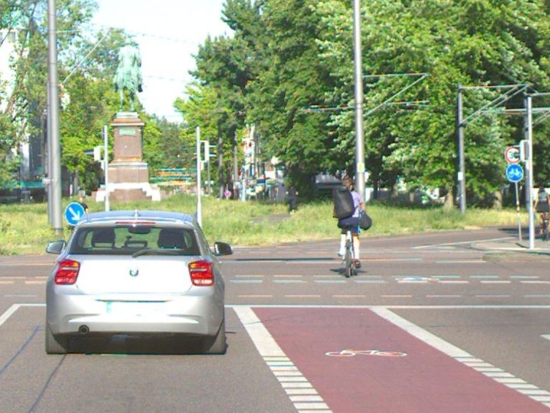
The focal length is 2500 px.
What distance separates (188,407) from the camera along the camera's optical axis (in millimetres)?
18607

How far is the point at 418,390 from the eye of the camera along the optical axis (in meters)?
20.2

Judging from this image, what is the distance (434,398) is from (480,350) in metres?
6.52

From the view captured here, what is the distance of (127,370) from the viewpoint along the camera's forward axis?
2264 centimetres

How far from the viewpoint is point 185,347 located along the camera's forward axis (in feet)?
85.7

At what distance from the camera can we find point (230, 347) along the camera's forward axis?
78.3 feet

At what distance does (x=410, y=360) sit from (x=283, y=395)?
4.78m

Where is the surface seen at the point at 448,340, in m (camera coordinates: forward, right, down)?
(27.43, 1.91, 1.47)

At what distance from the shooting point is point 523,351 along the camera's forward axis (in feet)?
84.6

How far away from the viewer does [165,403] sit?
19.0m

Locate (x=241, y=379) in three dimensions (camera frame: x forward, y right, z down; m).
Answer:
(21.59, -0.29, 1.49)

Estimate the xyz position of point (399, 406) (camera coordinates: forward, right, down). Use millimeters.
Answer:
(18756, 929, 1486)

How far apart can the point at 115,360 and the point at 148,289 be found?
92 centimetres

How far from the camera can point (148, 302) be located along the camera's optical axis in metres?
23.4

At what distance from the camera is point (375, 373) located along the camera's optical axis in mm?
22454

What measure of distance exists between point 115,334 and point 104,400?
423cm
